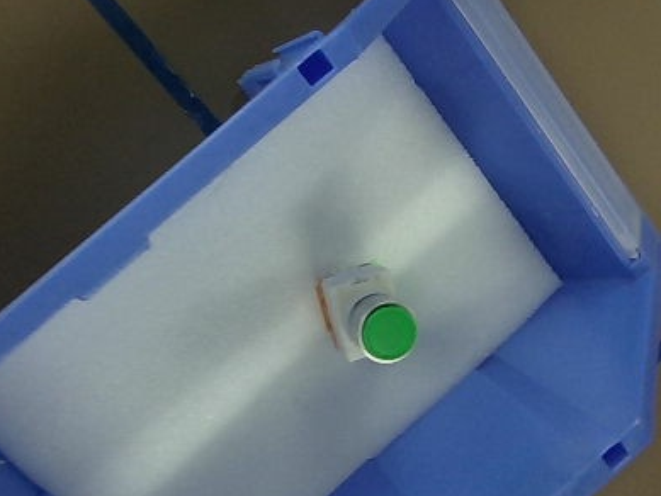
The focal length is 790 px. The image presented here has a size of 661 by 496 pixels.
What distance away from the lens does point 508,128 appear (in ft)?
1.200

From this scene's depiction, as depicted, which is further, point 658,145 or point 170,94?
point 658,145

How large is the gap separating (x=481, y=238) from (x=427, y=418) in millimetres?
102

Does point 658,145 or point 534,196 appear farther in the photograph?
point 658,145

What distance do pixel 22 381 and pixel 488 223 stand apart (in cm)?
25.1

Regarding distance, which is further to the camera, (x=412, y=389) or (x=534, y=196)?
(x=412, y=389)

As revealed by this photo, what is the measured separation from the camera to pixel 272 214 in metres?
0.395

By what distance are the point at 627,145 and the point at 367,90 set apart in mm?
159

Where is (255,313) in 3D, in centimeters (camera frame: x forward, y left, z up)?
(40.1, 3.8, -3.3)

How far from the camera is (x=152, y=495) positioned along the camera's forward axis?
403mm

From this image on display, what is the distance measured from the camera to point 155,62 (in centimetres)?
37.9

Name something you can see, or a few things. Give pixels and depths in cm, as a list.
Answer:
- button [376,325]: 36.2 cm
- blue bin [512,87]: 34.2 cm

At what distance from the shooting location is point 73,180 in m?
0.380

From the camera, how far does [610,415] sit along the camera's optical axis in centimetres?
35.1

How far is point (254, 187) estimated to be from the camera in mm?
391

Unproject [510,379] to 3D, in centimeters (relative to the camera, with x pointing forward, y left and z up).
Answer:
(41.3, -9.3, -6.8)

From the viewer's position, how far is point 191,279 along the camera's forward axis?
0.390 meters

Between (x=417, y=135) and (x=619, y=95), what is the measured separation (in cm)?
12.4
